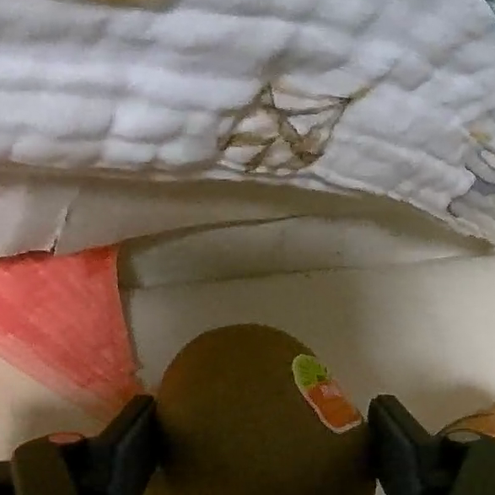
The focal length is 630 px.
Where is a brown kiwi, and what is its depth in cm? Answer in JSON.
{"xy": [274, 492], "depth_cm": 12.1}
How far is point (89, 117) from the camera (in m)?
0.111
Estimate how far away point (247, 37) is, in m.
0.113
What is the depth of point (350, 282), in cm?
24.0
